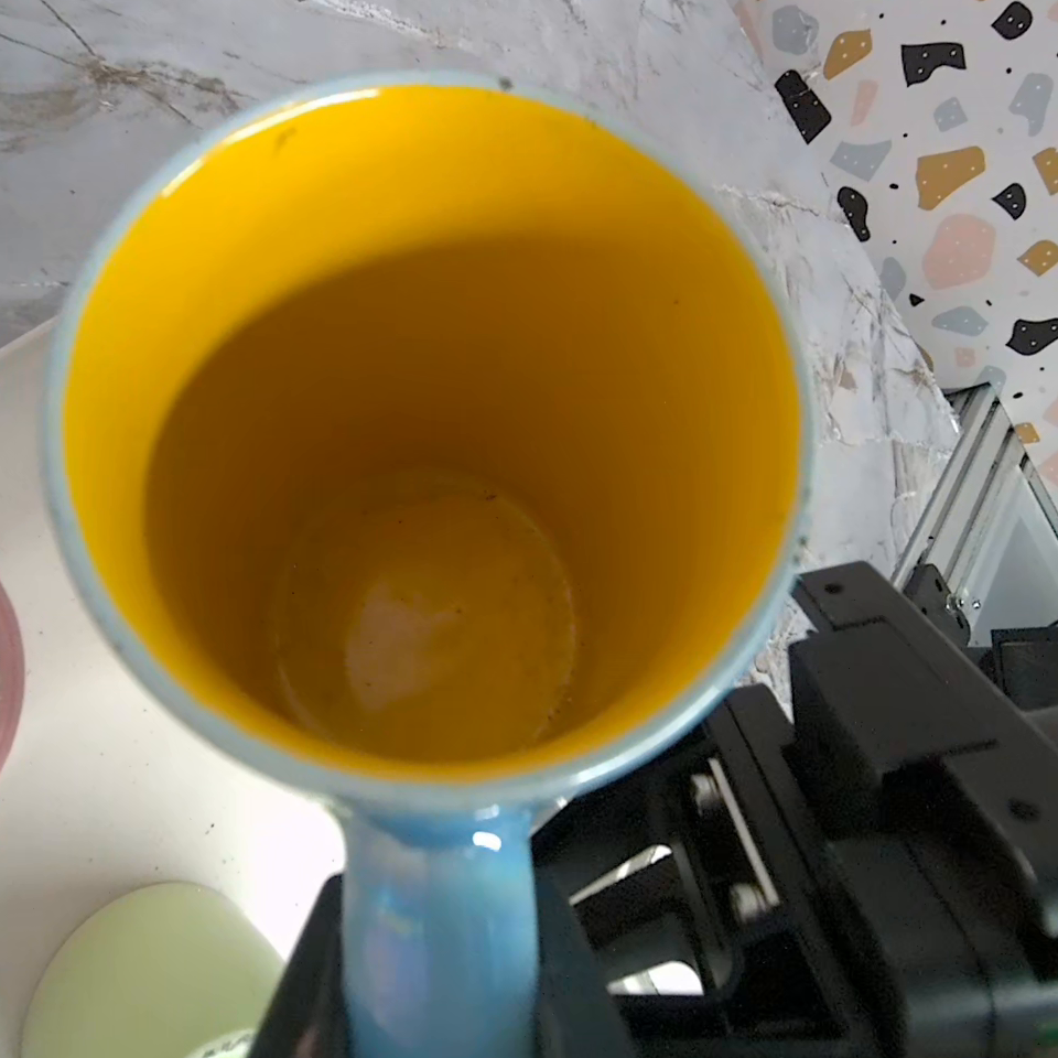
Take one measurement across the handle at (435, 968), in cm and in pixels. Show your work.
Real span ≈ 1.9 cm
Edge pixels: (344, 969), (537, 967)
Span in the image = √((537 - 344)² + (969 - 967)²) = 193 px
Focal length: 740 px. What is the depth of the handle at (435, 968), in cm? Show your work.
Depth = focal length · real span / span in the image = 740 · 1.9 / 193 = 7.3 cm
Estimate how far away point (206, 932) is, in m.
0.237
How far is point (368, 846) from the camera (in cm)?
7.2
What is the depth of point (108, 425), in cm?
8.6
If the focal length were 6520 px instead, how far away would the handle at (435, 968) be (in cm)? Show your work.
Depth = focal length · real span / span in the image = 6520 · 1.9 / 193 = 64.2 cm
